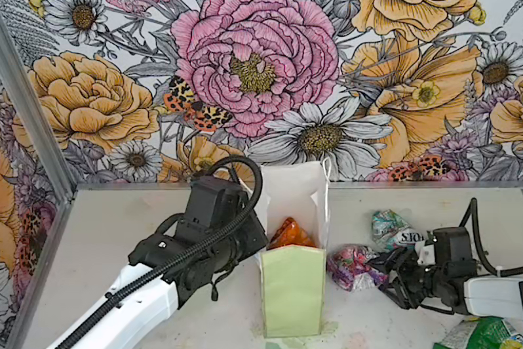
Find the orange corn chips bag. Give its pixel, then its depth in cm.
(290, 233), 99.0 cm
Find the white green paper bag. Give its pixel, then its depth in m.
(294, 277), 0.810 m
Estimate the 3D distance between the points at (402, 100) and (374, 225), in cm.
28.2
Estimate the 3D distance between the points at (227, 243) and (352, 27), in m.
0.550
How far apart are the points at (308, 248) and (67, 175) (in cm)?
75.3
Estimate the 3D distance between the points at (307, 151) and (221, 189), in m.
0.630
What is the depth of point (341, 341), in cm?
97.5
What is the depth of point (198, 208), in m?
0.611
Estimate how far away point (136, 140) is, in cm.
117.6
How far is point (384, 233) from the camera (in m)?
1.102
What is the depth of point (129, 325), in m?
0.508
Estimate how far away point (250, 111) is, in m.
1.110
